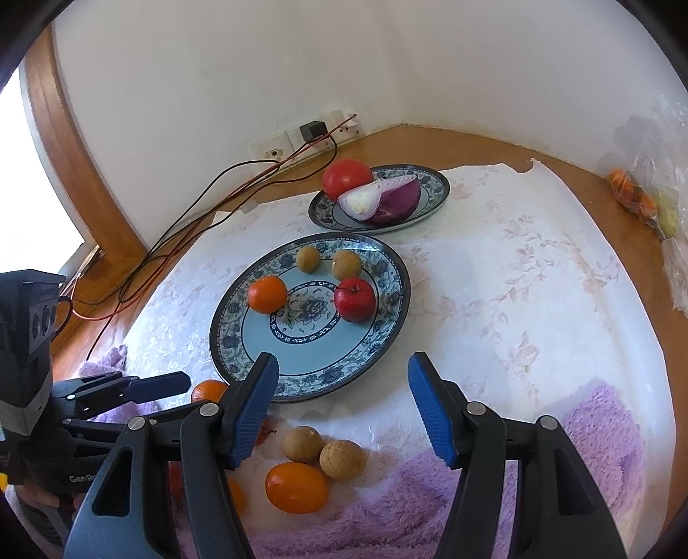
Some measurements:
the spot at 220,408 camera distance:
0.074 m.
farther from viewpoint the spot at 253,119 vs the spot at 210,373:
The spot at 253,119.
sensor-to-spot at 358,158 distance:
0.489 m.
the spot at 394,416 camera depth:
0.144 m.
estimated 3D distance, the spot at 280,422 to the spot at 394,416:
0.076 m.
